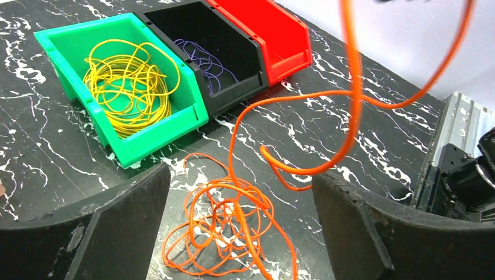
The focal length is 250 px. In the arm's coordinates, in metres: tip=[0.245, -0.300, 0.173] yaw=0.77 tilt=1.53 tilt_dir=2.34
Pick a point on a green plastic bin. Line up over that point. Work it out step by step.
Green plastic bin: at (68, 42)
Where the gripper would land: (208, 244)
Error right in the picture ≈ -0.197 m
Error up in the picture ≈ 0.202 m
Picture right, in the arm's axes = (cos(yaw), sin(yaw)) = (cos(0.77), sin(0.77)) = (0.718, 0.696)
Picture up, in the arm's axes = (-sin(yaw), cos(yaw)) = (-0.696, 0.718)
Move = error right × picture right + error up × picture up = -0.197 × (0.718, 0.696) + 0.202 × (-0.696, 0.718) = (-0.282, 0.008) m
New position = tip + move = (0.245, -0.300) + (-0.282, 0.008) = (-0.037, -0.292) m
Distance to move = √((-0.282)² + 0.008²) = 0.282 m
Lined up already (within 0.02 m)? 0.282 ≥ 0.02, so no
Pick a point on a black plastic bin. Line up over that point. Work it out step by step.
Black plastic bin: at (188, 20)
Where the gripper would land: (208, 244)
Error right in the picture ≈ -0.069 m
Error up in the picture ≈ 0.333 m
Picture right, in the arm's axes = (cos(yaw), sin(yaw)) = (cos(0.77), sin(0.77)) = (0.718, 0.696)
Picture up, in the arm's axes = (-sin(yaw), cos(yaw)) = (-0.696, 0.718)
Move = error right × picture right + error up × picture up = -0.069 × (0.718, 0.696) + 0.333 × (-0.696, 0.718) = (-0.281, 0.191) m
New position = tip + move = (0.245, -0.300) + (-0.281, 0.191) = (-0.036, -0.109) m
Distance to move = √((-0.281)² + 0.191²) = 0.340 m
Lined up already (within 0.02 m)? 0.340 ≥ 0.02, so no
